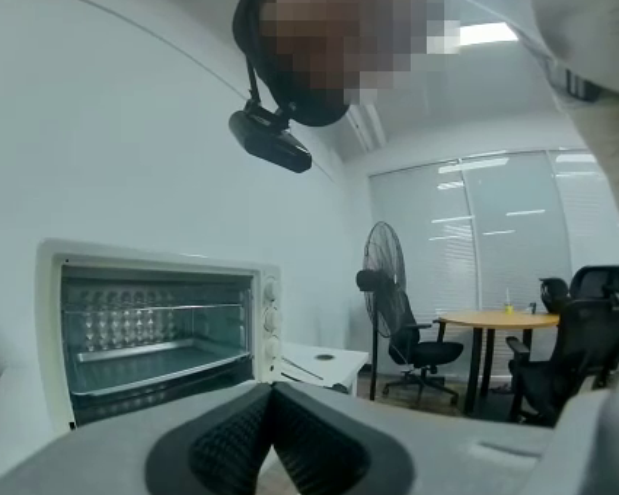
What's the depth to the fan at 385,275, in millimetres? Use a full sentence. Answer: The estimated depth of the fan at 385,275 from the camera is 1550 mm.
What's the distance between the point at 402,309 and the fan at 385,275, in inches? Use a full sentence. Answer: The direct distance between the point at 402,309 and the fan at 385,275 works out to 12.3 in.
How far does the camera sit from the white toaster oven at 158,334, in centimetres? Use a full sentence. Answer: In camera coordinates, the white toaster oven at 158,334 has a depth of 41.1 cm.
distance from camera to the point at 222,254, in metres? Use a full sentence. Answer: The point at 222,254 sits 0.964 m from the camera.
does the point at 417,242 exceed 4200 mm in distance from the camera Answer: no
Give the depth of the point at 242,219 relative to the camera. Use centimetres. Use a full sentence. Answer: The point at 242,219 lies at roughly 112.6 cm from the camera.
